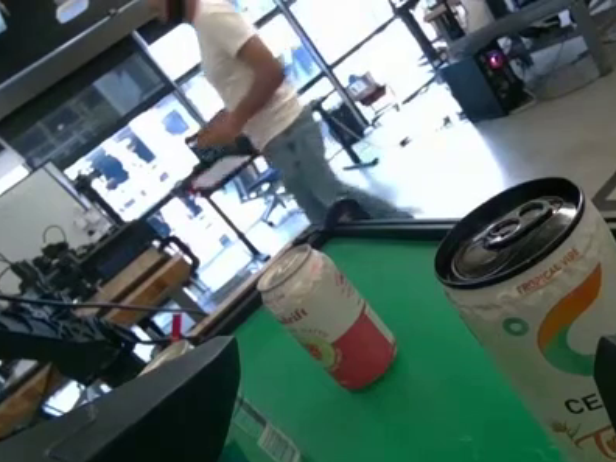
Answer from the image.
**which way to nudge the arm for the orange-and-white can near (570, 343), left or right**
Right

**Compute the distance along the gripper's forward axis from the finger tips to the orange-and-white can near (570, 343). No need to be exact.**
Roughly 5 cm

